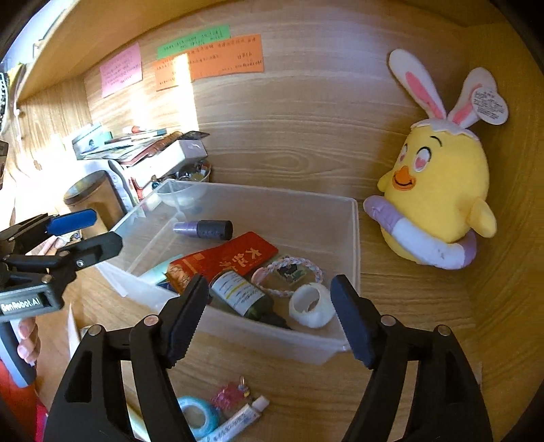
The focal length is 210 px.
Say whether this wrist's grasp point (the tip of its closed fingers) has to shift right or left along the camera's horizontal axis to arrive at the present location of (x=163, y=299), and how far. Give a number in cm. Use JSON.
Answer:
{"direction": "left", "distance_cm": 8.5}

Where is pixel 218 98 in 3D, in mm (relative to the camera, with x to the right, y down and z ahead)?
(-81, -207, 290)

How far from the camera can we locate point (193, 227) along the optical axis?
0.279m

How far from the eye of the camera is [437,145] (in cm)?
15.2

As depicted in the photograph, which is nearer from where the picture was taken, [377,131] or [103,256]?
[103,256]

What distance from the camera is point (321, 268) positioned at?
24.1 centimetres

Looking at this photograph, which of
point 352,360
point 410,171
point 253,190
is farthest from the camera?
point 253,190

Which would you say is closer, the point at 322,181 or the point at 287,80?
the point at 287,80

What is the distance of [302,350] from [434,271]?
0.215m

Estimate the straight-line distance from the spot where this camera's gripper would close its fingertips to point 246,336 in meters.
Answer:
0.056

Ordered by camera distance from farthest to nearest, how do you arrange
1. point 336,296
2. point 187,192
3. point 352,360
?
1. point 187,192
2. point 352,360
3. point 336,296

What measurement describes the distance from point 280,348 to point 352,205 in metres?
0.159

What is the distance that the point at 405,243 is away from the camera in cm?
17.3

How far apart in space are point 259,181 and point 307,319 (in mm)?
266

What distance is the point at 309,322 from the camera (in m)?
0.164

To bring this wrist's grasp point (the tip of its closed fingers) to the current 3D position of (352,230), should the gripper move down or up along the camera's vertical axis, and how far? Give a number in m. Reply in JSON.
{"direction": "up", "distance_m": 0.032}

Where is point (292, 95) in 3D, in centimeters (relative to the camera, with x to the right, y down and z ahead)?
(3.5, -19.0, 26.6)

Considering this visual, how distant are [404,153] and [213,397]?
12.80 inches

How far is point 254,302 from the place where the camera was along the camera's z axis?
16.4 centimetres

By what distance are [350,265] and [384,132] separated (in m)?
0.225

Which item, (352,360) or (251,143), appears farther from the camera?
(251,143)

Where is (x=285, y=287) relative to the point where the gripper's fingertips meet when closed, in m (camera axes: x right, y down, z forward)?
(0.017, 0.030, 0.088)

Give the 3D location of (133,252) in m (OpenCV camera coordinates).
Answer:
(-0.175, 0.034, 0.230)

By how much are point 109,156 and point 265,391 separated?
1.224ft

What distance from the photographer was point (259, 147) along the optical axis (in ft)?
1.090

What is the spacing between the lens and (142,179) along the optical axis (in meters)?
0.314

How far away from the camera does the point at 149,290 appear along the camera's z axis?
0.479ft
